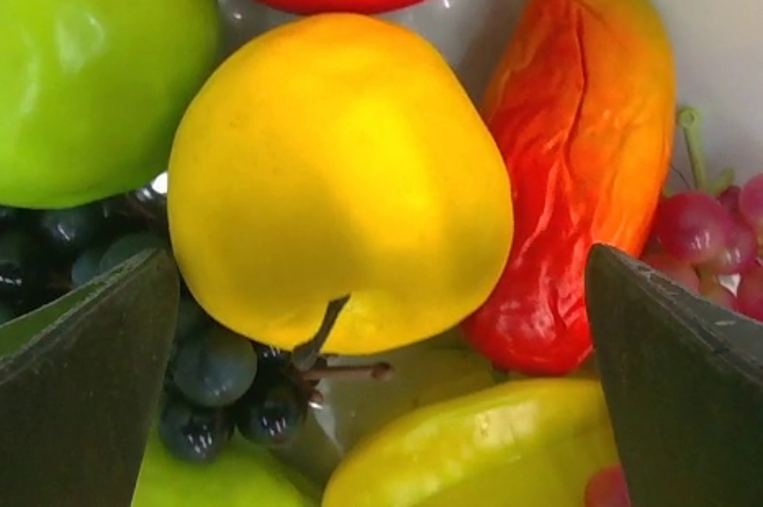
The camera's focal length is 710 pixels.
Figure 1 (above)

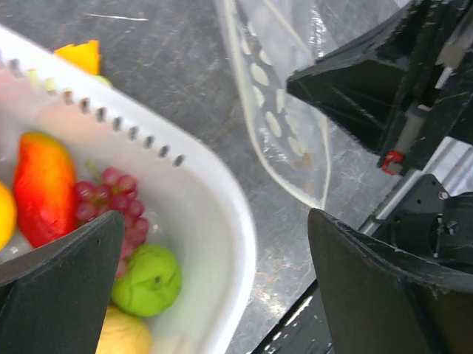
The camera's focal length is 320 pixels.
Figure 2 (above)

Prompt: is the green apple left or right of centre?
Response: left

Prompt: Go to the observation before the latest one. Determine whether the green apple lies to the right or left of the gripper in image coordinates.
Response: left

